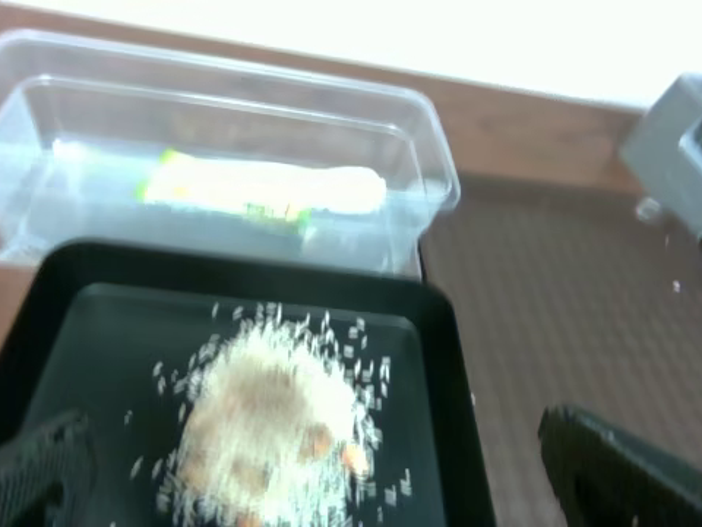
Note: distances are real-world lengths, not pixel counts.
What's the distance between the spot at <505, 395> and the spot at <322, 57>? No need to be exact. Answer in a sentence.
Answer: Going straight from the spot at <505, 395> to the spot at <322, 57> covers 45 cm.
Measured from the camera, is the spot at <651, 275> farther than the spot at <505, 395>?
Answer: Yep.
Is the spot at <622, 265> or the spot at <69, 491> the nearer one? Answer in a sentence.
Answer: In the depth comparison of the spot at <622, 265> and the spot at <69, 491>, the closer one is the spot at <69, 491>.
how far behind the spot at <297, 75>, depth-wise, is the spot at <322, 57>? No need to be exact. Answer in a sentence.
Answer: The depth of the spot at <322, 57> minus the depth of the spot at <297, 75> comes out to 22 cm.
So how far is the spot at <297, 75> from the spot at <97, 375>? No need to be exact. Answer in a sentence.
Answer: A string stretched from the spot at <297, 75> to the spot at <97, 375> would measure 26 cm.
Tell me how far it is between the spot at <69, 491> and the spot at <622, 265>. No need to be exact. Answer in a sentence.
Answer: The 3D distance between the spot at <69, 491> and the spot at <622, 265> comes to 49 cm.
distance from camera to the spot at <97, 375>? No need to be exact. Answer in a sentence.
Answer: The estimated depth of the spot at <97, 375> from the camera is 28 cm.
